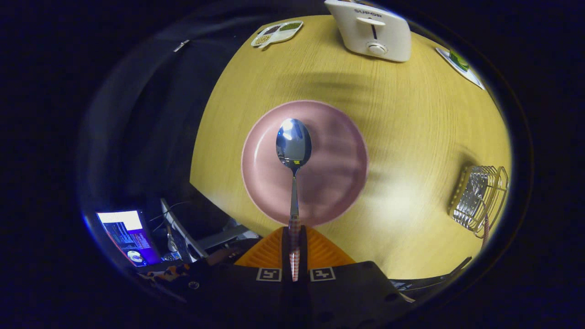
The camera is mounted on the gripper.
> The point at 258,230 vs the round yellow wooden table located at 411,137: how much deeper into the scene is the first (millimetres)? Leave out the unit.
126
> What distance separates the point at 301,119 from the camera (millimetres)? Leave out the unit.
233
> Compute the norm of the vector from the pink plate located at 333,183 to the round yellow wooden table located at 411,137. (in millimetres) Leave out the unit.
149
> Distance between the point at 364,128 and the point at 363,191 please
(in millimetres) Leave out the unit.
110
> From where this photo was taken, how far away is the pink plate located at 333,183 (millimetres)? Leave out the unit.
220
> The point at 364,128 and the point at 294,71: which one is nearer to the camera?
point at 364,128
